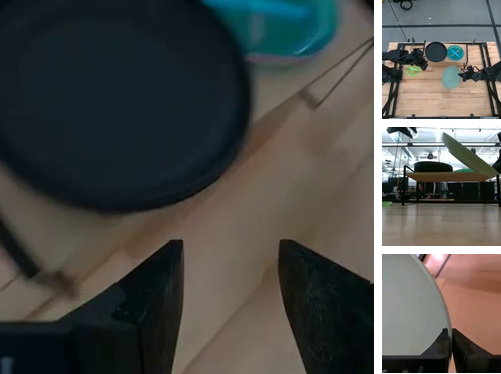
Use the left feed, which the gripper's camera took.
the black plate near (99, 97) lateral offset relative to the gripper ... 81 mm to the left
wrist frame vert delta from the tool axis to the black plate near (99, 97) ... 38 mm up
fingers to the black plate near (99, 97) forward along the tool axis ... 148 mm
